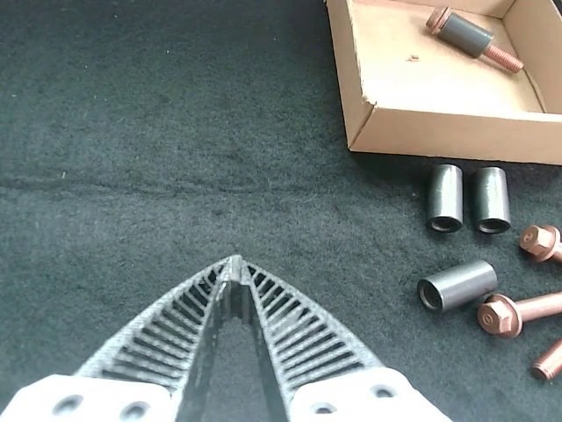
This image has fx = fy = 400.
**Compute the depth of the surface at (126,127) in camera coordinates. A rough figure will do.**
Roughly 0.22 meters from the viewpoint.

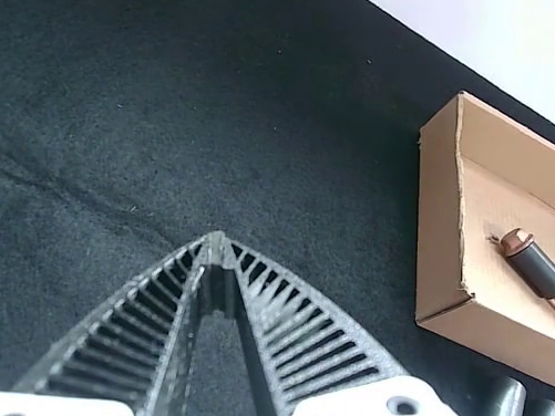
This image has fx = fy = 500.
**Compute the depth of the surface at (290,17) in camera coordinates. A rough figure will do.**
Roughly 0.36 meters from the viewpoint.

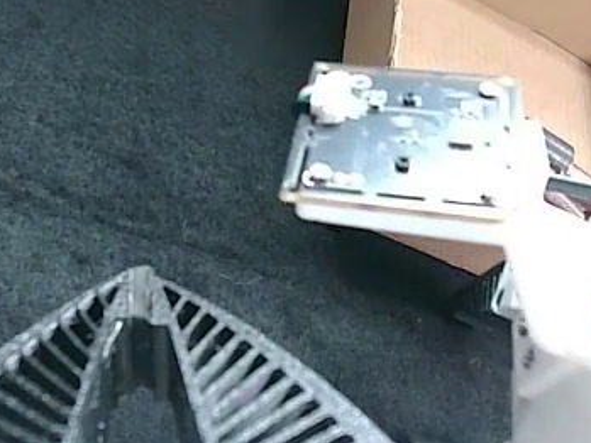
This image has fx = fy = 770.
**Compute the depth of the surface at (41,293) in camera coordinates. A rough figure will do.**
Roughly 0.19 meters from the viewpoint.

